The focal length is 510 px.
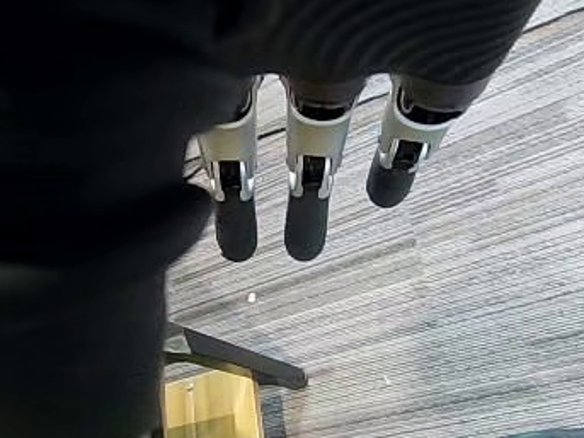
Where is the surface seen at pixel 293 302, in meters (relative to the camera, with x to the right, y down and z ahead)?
(0.002, 0.113, 0.677)

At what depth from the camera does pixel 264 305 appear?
2.287 feet

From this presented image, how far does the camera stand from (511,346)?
1.770 feet

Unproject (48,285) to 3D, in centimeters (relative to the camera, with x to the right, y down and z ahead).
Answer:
(-2.3, 0.6, 4.8)

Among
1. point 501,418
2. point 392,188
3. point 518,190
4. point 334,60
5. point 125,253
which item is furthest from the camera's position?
point 518,190

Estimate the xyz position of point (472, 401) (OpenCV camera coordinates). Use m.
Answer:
(0.192, 0.195, 0.535)

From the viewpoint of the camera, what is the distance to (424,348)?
1.898 feet

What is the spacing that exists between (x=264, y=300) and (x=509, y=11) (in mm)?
641

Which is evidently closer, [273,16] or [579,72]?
[273,16]

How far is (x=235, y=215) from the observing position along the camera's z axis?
0.15m

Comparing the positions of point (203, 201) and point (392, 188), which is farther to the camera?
point (392, 188)

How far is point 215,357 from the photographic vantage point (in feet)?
1.58

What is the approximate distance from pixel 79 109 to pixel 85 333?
0.02 metres

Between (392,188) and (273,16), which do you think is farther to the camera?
(392,188)

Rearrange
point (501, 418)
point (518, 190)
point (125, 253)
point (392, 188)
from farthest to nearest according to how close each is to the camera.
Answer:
point (518, 190) > point (501, 418) > point (392, 188) > point (125, 253)

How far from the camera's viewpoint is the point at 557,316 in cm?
53.1

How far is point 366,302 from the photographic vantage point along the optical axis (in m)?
0.63

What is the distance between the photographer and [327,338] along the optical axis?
0.64m

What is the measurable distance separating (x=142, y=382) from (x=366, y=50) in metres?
0.06

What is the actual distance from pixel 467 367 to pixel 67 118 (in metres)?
0.57

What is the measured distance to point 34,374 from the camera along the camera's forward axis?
49mm

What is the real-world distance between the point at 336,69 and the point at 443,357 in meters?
0.54

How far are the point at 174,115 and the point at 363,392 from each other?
1.927 feet
